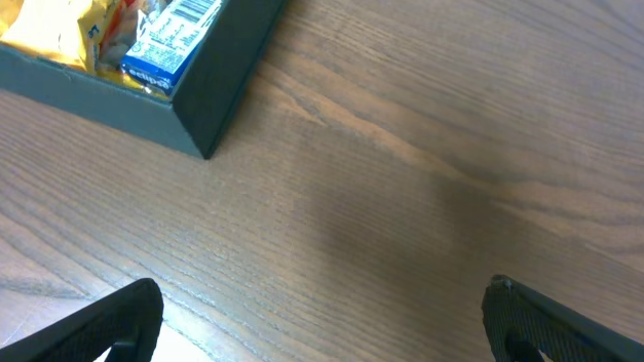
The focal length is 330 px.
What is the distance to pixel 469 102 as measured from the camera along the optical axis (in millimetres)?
282

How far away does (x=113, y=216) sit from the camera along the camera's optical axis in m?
0.226

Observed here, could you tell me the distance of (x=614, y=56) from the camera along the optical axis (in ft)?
1.029

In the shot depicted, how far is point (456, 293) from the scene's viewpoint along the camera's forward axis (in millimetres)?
232

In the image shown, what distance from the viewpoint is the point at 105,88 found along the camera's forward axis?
0.584 ft

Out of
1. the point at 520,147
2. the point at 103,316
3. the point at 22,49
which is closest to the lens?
the point at 103,316

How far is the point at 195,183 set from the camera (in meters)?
0.239

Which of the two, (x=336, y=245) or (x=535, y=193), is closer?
(x=336, y=245)

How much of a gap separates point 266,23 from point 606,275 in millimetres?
325

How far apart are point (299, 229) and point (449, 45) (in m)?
0.213

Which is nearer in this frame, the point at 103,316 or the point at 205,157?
the point at 103,316

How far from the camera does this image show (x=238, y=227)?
0.232 metres

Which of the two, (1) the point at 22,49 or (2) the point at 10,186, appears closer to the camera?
(1) the point at 22,49

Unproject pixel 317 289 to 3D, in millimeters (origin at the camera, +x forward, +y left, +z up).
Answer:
(224, 3, -73)

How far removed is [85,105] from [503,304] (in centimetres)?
25.5

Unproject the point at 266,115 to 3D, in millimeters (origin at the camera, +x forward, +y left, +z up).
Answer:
(261, 44, 51)

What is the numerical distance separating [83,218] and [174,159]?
0.232ft

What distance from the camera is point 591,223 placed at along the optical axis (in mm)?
258

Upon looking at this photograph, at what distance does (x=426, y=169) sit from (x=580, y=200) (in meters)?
0.127

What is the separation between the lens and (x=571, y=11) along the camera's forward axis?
0.327m

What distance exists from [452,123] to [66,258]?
0.978 feet

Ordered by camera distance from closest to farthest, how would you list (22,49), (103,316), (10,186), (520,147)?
(103,316) → (22,49) → (10,186) → (520,147)

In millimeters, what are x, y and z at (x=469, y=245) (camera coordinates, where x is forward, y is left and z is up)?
(243, -108, -47)
